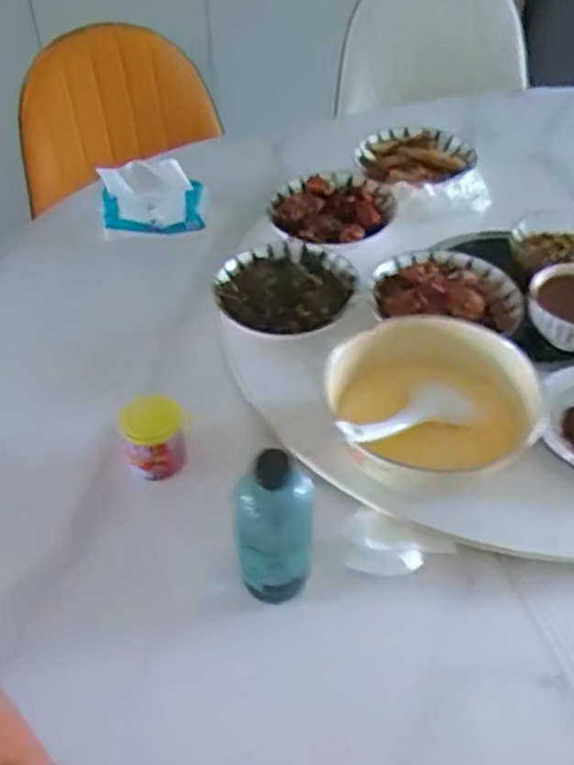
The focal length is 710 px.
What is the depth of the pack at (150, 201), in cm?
105.9
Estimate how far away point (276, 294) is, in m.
0.87
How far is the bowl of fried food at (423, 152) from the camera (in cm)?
107.9
